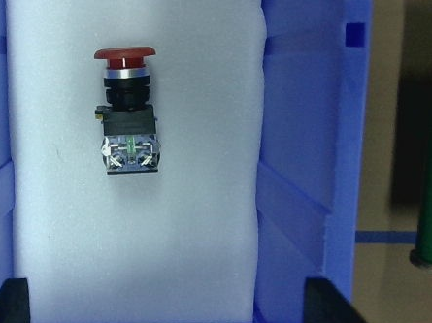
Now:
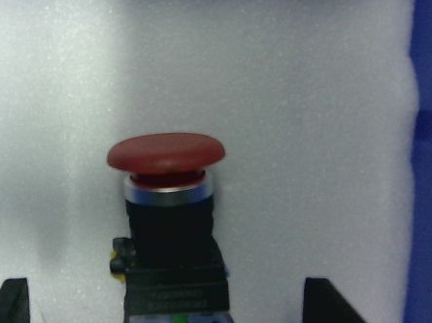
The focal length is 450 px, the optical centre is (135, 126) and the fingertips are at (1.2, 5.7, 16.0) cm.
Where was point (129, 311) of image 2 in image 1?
[105, 133]
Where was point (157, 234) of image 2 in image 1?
[119, 93]
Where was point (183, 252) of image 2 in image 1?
[133, 103]
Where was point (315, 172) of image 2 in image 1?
[210, 71]
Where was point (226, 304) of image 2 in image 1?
[154, 130]
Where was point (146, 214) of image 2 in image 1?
[113, 83]
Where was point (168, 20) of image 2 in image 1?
out of view
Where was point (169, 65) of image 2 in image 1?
[129, 10]
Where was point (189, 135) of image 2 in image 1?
[139, 46]
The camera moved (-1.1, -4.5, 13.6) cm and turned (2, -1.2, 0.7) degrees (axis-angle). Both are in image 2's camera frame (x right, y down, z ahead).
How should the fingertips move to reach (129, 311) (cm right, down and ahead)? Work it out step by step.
Match in image 1: (105, 133)
Lens distortion: small
Without the rotation = (105, 133) rotated by (-2, 1.2, -0.7) degrees = (115, 149)
Parallax in y = 149 - 311 = -162 px
Pixels from centre = 149 - 126 = 23 px
Depth = (focal length · move down - pixels from centre · move ahead) / parallax = (450 · (-4.5) - 23 · 13.6) / (-162) = (-2025 - 312.8) / (-162) = -2337.8 / (-162) = 14.4 cm
Right of the camera = (x - centre x) · depth / focal length = (129 - 135) · 14.4 / 450 = -0.2 cm
Down from the camera = (y - centre y) · depth / focal length = (311 - 126) · 14.4 / 450 = 5.9 cm
From the fingertips = (right, down, depth) - fingertips = (-0.2, 5.9, 14.4) - (1.2, 5.7, 16.0) = (-1.4, 0.2, -1.6) cm
Between the fingers? yes
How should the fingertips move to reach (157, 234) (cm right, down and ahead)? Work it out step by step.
Match in image 1: (119, 93)
Lens distortion: small
Without the rotation = (119, 93) rotated by (-2, 1.2, -0.7) degrees = (128, 109)
Parallax in y = 109 - 234 = -125 px
Pixels from centre = 109 - 126 = -17 px
Depth = (focal length · move down - pixels from centre · move ahead) / parallax = (450 · (-4.5) - (-17) · 13.6) / (-125) = (-2025 - (-231.2)) / (-125) = -1793.8 / (-125) = 14.4 cm
Right of the camera = (x - centre x) · depth / focal length = (157 - 135) · 14.4 / 450 = 0.7 cm
Down from the camera = (y - centre y) · depth / focal length = (234 - 126) · 14.4 / 450 = 3.5 cm
From the fingertips = (right, down, depth) - fingertips = (0.7, 3.5, 14.4) - (1.2, 5.7, 16.0) = (-0.5, -2.2, -1.6) cm
Between the fingers? no
